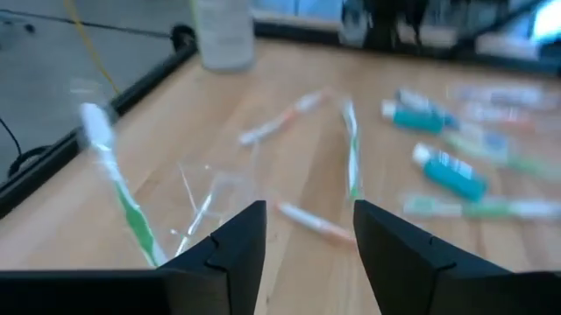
Operator: If a strip of tape covers one side edge of the picture far enough to hide the white cap at (422, 151) but not the toothbrush at (310, 100), which edge is it on: right or left?
Robot: right
Operator: Would a gripper moving from the white cap at (422, 151) to the toothbrush at (310, 100) need to go leftward in the frame?
Robot: yes
Operator: With a dark bar growing down from the image's top, would the toothbrush at (310, 100) stay uncovered longer than the white cap at (422, 151)?
Robot: no
